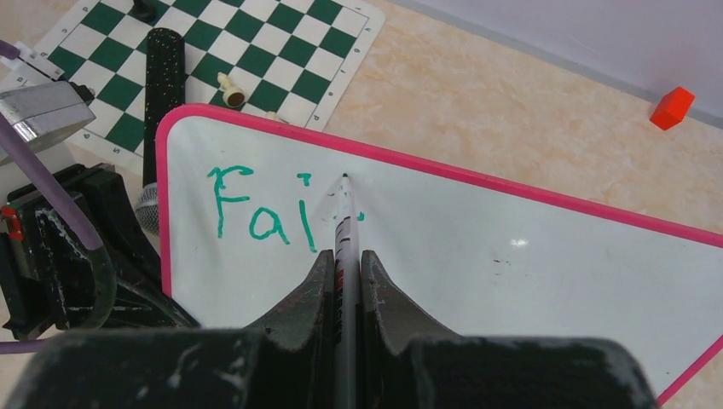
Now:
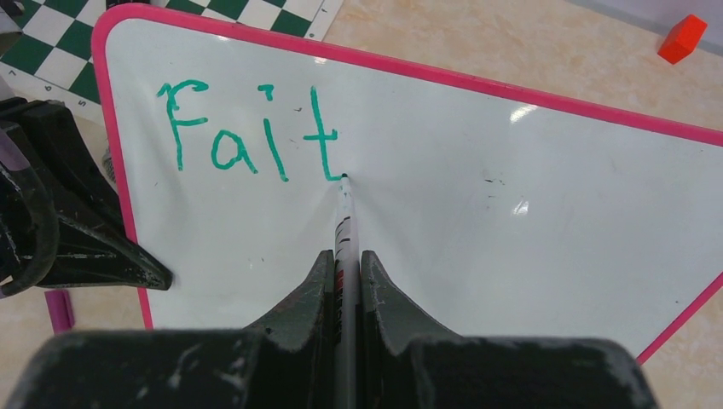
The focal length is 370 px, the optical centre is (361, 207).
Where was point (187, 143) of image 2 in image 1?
[228, 216]
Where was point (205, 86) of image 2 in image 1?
[251, 171]
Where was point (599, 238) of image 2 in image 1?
[595, 313]
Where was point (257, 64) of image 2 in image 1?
[298, 156]
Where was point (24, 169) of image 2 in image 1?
[99, 247]
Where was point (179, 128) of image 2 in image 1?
[223, 203]
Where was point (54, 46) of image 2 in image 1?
[95, 97]
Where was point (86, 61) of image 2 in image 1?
[123, 112]
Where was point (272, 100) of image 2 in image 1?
[308, 186]
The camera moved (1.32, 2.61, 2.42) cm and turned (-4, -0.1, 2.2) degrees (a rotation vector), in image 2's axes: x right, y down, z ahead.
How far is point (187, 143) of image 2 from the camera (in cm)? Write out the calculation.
Same point in image 1: (228, 216)
Lens distortion: small
Without the rotation = (228, 216) rotated by (4, 0.1, -2.2) degrees = (229, 195)
Parallax in y = 195 - 143 = 52 px
Pixels from centre = 195 - 207 = -12 px
Depth = (focal length · move down - pixels from centre · move ahead) / parallax = (370 · 2.61 - (-12) · 2.42) / 52 = (965.7 - (-29.04)) / 52 = 994.74 / 52 = 19.1 cm
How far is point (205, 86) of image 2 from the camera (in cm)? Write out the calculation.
Same point in image 1: (251, 171)
Lens distortion: small
Without the rotation = (251, 171) rotated by (4, 0.1, -2.2) degrees = (249, 149)
Parallax in y = 149 - 86 = 63 px
Pixels from centre = 149 - 207 = -58 px
Depth = (focal length · move down - pixels from centre · move ahead) / parallax = (370 · 2.61 - (-58) · 2.42) / 63 = (965.7 - (-140.36)) / 63 = 1106.06 / 63 = 17.6 cm
